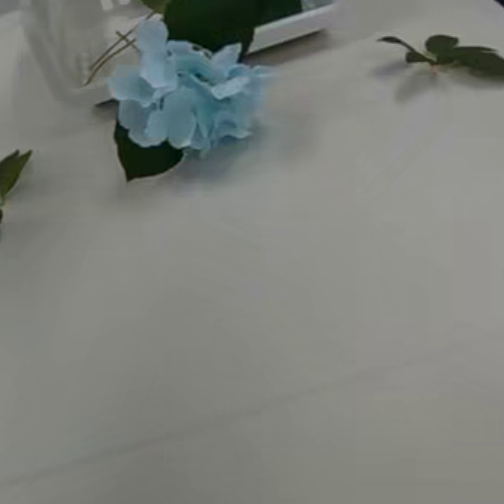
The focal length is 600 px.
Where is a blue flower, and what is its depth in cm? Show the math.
Position in the image: (183, 95)
Endpoints: (114, 72), (254, 115)
Span in the image = √((254 - 114)² + (115 - 72)²) = 146 px
Actual span ≈ 14.3 cm
Distance from the camera = focal length × actual span / span in the image = 600 × 14.3 / 146 = 58.8 cm
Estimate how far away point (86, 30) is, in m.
0.84
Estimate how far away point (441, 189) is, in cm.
50.3
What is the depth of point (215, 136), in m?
0.58
